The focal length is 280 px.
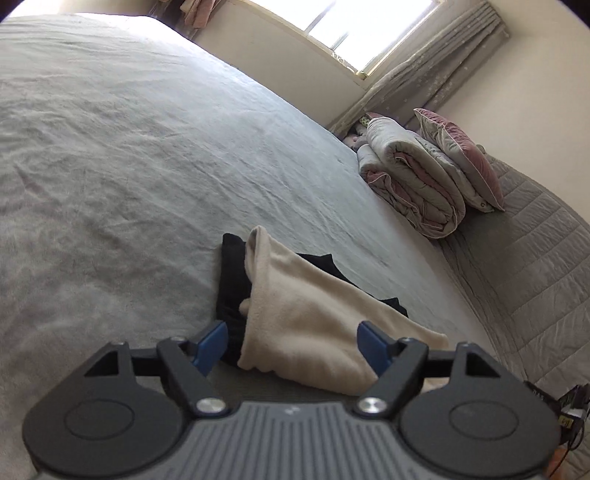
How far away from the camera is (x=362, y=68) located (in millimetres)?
2021

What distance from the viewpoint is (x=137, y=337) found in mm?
152

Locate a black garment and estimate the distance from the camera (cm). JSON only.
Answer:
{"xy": [232, 281], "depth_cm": 22.7}

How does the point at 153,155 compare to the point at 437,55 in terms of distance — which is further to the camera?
the point at 437,55

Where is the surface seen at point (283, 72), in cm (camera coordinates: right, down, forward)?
(-6.6, -160.1, 197.1)

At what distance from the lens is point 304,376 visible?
7.96 inches

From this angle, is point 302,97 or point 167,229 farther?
point 302,97

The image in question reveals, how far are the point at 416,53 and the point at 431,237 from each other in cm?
176.7

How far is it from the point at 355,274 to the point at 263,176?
0.708ft

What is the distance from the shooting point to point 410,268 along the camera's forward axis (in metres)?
0.642

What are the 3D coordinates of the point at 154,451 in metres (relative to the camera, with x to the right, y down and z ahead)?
(-0.028, 0.039, 0.042)

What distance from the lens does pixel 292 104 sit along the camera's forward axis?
213.9cm

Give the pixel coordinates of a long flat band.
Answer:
(302, 314)

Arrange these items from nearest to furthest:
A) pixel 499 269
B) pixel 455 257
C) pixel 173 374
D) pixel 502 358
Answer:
pixel 173 374 < pixel 502 358 < pixel 499 269 < pixel 455 257

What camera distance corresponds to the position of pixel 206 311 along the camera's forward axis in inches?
8.04

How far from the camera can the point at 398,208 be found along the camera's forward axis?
104.1 centimetres

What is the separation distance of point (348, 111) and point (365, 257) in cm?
204.6

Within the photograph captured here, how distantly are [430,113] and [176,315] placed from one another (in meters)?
1.567

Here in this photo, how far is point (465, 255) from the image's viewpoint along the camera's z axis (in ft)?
3.401

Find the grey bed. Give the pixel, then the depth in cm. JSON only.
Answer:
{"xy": [129, 148], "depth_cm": 26.2}
